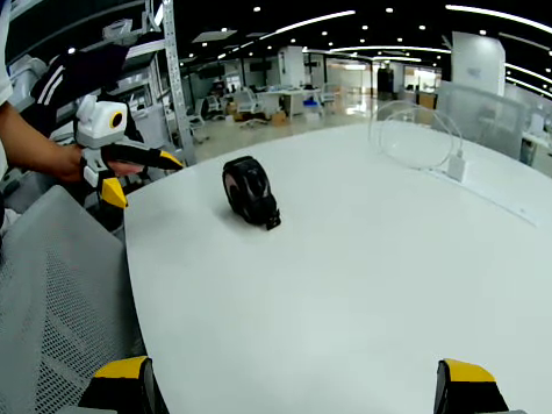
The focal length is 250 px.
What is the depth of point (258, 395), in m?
0.156
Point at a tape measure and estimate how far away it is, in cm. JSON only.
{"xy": [252, 191], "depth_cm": 31.6}
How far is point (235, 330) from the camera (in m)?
0.205
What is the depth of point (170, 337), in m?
0.197
